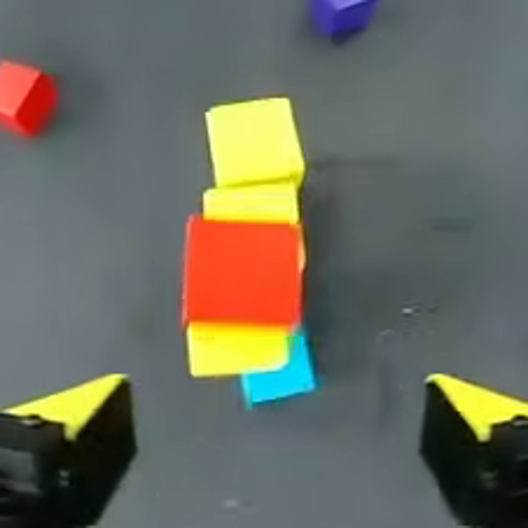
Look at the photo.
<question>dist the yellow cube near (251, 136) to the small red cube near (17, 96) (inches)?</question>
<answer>approximately 6.0 in</answer>
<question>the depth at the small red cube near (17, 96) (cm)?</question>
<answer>approximately 23.2 cm</answer>
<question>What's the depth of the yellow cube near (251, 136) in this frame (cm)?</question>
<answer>approximately 17.0 cm</answer>
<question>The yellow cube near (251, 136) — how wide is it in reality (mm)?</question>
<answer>approximately 31 mm</answer>
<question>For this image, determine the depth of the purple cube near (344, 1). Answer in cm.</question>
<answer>approximately 26.7 cm</answer>
